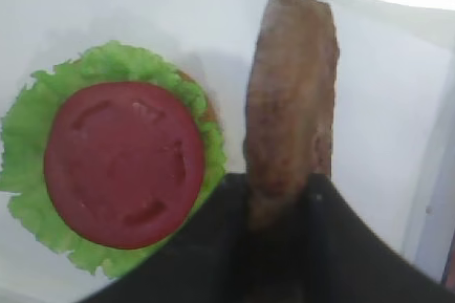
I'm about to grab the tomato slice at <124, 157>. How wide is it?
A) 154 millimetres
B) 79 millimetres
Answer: B
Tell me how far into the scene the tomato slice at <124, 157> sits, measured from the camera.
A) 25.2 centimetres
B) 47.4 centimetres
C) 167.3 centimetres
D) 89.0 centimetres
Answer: A
